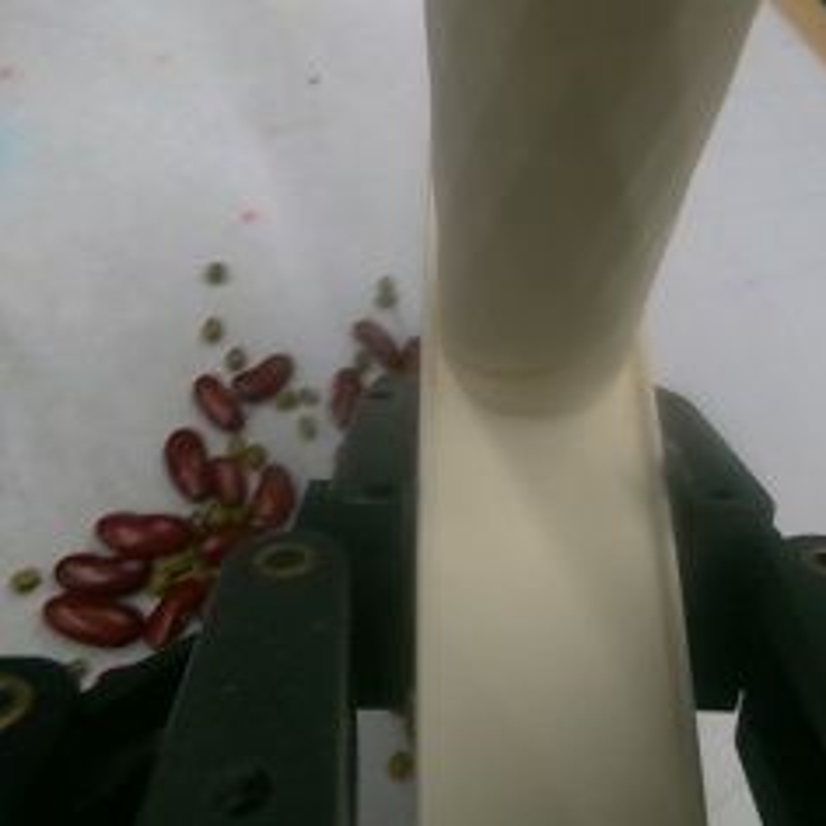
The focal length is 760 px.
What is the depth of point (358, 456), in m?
0.09
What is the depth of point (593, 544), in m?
0.08
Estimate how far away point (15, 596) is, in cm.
13.9
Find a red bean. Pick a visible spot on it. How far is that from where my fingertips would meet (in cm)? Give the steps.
Where the fingertips would meet: pixel (517, 463), depth ≈ 11.2 cm
Red bean: pixel (99, 621), depth ≈ 14.0 cm
Ahead = object depth − fingertip depth = 14.0 − 11.2 = 2.8 cm
Right of the fingertips ≈ -7.5 cm
Down from the fingertips ≈ 3.1 cm
Straight-line distance = √(ahead² + right² + down²) = √(2.8² + (-7.5)² + 3.1²) = 8.6 cm
